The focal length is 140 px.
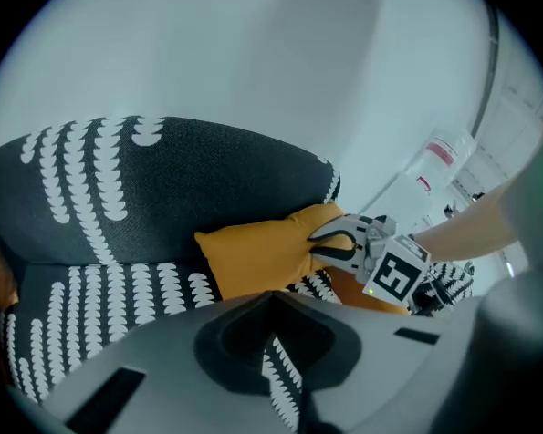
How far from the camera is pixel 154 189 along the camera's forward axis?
0.592ft

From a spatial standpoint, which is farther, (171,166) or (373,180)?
(373,180)

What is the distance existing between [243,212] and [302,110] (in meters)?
0.265

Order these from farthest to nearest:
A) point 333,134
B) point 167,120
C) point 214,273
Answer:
1. point 333,134
2. point 214,273
3. point 167,120

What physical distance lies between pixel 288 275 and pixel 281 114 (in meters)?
0.337

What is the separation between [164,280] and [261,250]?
234mm

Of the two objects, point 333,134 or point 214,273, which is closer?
point 214,273

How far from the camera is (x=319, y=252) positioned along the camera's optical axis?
25.4cm

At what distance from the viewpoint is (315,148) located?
1.151 feet

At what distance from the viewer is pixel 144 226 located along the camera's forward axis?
0.199 m

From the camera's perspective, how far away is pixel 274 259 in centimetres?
25.3

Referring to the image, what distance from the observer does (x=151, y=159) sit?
0.519ft

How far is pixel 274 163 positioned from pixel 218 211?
14.9 cm

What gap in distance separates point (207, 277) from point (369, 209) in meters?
0.980

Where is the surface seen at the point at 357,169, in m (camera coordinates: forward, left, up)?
(0.487, -0.343, 0.195)

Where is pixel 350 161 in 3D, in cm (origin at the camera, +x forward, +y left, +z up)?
(44.3, -28.7, 20.2)

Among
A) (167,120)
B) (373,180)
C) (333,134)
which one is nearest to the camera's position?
(167,120)

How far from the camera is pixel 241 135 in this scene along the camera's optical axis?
0.224 m

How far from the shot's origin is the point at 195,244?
27.9 cm

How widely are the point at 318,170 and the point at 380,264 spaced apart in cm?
27.0

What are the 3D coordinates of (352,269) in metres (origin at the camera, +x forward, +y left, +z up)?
(0.211, -0.143, -0.091)

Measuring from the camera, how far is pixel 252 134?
0.778ft

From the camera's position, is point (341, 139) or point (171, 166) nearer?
point (171, 166)
